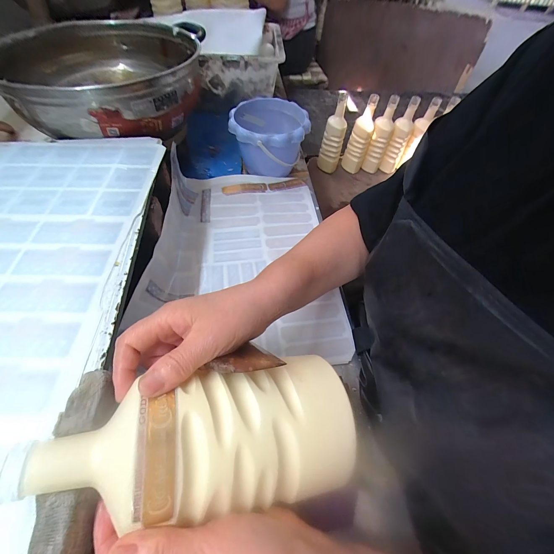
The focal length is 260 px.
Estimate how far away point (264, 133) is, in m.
0.486
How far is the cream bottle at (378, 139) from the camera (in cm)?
101.4
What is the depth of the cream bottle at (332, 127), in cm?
98.7
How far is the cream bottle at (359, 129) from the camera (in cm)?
100.9
